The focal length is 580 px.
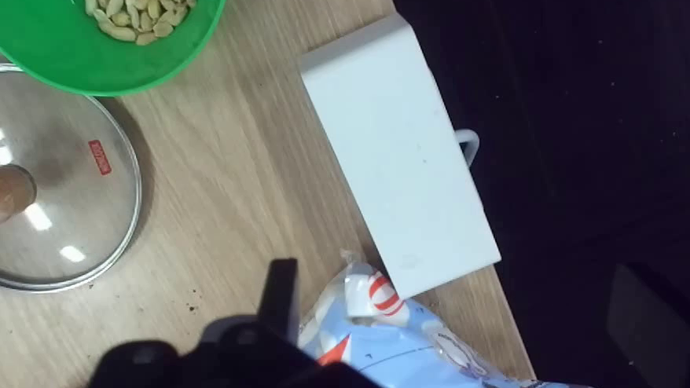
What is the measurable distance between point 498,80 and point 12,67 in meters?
0.966

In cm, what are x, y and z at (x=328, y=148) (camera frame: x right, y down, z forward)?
(-1.2, -3.4, 42.9)

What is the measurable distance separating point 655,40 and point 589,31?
0.137m

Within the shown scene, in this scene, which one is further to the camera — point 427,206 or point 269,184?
point 269,184

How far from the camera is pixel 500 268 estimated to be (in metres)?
1.277

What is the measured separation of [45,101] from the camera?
41.6 centimetres

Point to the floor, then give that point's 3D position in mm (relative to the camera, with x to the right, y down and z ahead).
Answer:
[636,122], at (615, -150, 1216)

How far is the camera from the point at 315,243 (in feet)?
1.462

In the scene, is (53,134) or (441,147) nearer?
(441,147)

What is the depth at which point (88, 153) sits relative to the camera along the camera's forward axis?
1.395 ft

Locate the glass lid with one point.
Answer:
(58, 198)

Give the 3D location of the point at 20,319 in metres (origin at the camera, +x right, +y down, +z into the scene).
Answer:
(-0.257, 0.099, 0.457)

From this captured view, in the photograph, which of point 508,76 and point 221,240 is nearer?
point 221,240

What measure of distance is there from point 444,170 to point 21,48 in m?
0.268

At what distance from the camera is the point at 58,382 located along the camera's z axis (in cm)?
47.1

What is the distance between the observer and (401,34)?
35.8 cm

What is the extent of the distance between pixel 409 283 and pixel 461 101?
0.861 m

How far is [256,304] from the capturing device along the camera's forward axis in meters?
0.459

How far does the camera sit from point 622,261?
1.285 m
